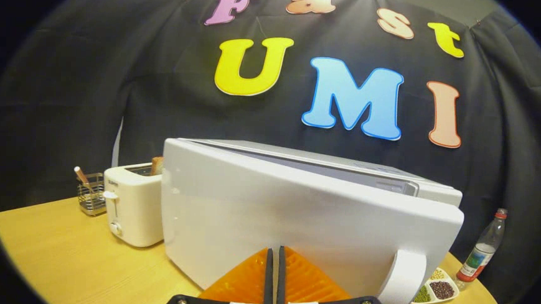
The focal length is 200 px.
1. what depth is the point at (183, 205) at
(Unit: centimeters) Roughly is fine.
22 centimetres
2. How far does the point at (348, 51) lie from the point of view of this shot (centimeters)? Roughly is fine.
65 centimetres
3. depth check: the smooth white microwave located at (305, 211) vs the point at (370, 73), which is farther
the point at (370, 73)
